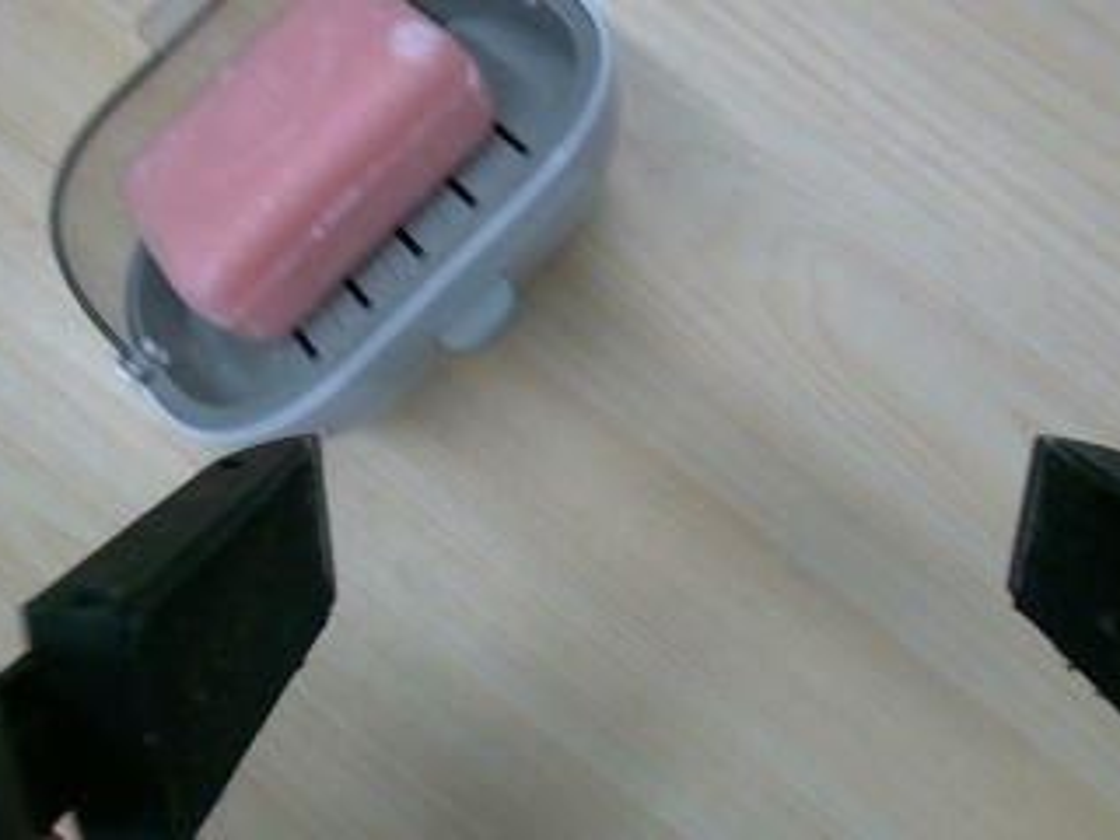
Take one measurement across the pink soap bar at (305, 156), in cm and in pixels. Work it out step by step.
Physical span ≈ 4.8 cm
Edge pixels: (221, 72), (384, 235)
Apparent span = √((384 − 221)² + (235 − 72)²) = 231 px
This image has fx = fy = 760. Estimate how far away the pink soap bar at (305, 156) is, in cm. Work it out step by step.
Distance = focal length × physical span / apparent span = 760 × 4.8 / 231 = 15.8 cm
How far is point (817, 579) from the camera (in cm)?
21.2
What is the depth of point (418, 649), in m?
0.213
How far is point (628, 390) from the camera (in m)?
0.213
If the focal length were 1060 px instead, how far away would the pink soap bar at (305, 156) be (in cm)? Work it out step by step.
Distance = focal length × physical span / apparent span = 1060 × 4.8 / 231 = 22.0 cm
